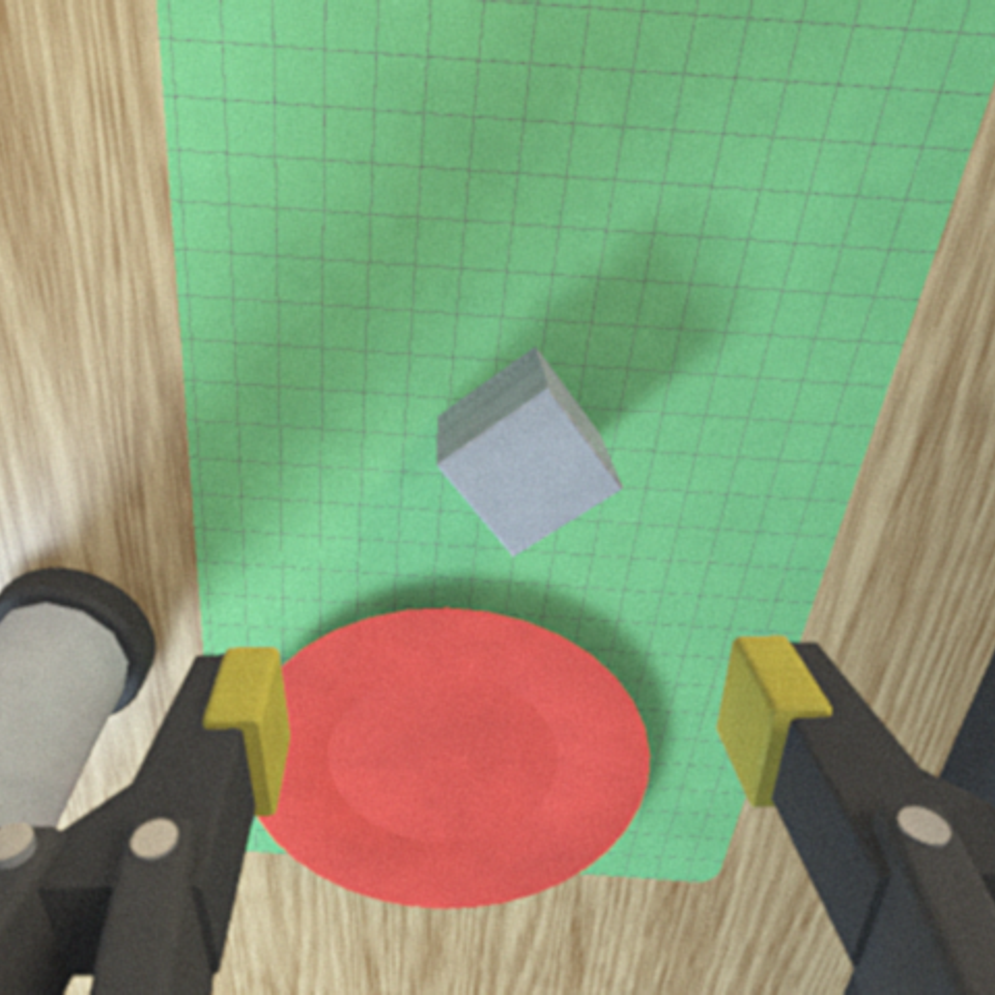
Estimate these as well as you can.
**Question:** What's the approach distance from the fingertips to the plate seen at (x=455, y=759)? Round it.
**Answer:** Approx. 26 cm

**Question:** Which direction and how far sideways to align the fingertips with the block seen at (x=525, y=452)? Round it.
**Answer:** 3 cm to the right

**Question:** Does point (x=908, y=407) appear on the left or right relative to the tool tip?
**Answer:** Right

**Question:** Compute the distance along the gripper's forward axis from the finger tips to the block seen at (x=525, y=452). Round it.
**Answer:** Approx. 21 cm

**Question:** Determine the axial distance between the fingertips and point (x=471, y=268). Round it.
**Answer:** Approx. 26 cm

